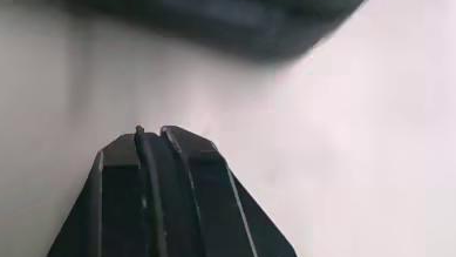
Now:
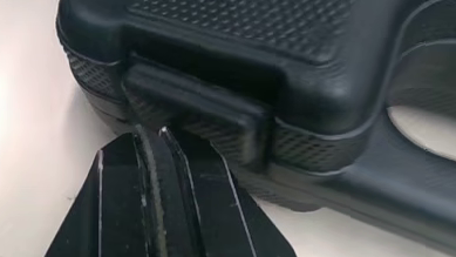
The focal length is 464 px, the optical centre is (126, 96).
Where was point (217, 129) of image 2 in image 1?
moved
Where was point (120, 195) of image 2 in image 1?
on the gripper
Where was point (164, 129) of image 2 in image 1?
on the gripper
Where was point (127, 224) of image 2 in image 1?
on the gripper
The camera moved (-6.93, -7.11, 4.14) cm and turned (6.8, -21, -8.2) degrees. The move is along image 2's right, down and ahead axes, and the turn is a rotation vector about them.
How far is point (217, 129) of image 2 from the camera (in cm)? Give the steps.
In image 1: it moved, so can't triangulate
Depth by eye ≈ 8.2 cm
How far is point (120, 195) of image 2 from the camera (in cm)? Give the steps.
In image 1: it moves with the camera, so can't triangulate
Depth by eye ≈ 6.8 cm
